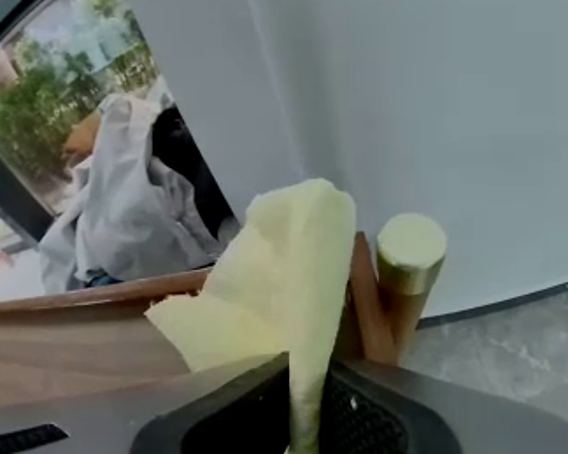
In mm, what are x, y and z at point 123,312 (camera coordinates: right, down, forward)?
(-109, 58, 161)

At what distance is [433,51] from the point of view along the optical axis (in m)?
0.196

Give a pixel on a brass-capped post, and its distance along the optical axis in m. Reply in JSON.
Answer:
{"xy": [409, 256], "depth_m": 0.082}

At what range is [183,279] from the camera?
148 millimetres

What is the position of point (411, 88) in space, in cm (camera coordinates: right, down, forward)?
(12.4, -13.7, 22.6)

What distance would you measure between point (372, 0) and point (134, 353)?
1.013 ft

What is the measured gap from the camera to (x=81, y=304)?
164 millimetres

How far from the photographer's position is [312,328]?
9.2 cm

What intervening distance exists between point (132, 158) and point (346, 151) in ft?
0.919

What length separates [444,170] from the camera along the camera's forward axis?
29.9 cm

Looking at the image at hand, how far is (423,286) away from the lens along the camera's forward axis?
0.088m

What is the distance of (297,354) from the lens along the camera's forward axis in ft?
0.309

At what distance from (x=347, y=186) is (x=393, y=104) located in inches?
4.41

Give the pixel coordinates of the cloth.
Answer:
(277, 260)

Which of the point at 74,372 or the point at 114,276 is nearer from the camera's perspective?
the point at 74,372

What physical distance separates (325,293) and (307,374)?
0.110 feet

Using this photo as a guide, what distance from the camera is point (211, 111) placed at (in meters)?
0.238

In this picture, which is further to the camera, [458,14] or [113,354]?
[458,14]

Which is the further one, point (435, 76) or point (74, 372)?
point (435, 76)
